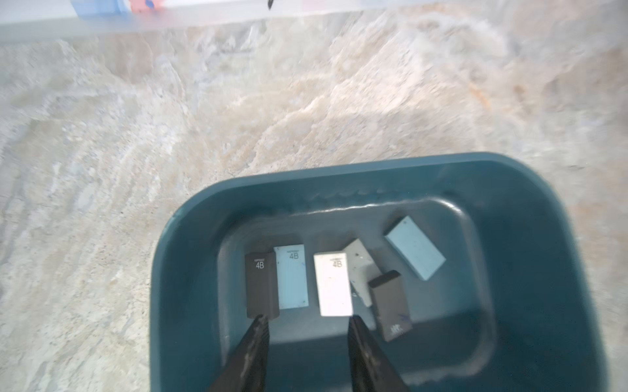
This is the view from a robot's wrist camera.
Should I advise someone starting from the light blue eraser at (x=409, y=240) to search to the left in the image for the dark eraser at (x=260, y=263)?
Answer: yes
Trading the positions of the dark eraser at (x=260, y=263) and the light blue eraser at (x=409, y=240), which of them, the light blue eraser at (x=409, y=240) or the dark eraser at (x=260, y=263), moves to the left?
Answer: the light blue eraser
